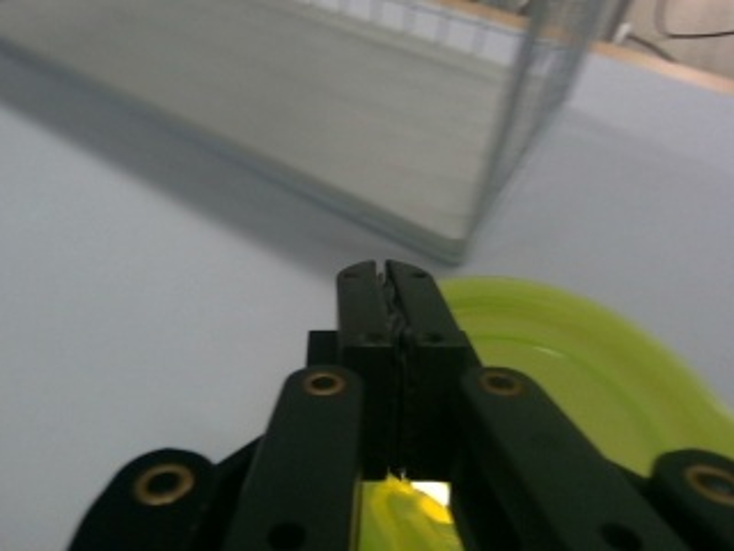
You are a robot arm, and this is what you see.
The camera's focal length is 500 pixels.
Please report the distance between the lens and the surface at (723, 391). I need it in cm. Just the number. 21.2
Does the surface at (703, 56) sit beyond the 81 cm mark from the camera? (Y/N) Y
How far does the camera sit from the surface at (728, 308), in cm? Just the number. 23.7
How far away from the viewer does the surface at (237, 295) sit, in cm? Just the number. 22.5
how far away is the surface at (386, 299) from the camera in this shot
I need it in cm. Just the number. 9.8
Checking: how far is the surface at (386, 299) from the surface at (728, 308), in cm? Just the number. 21.3
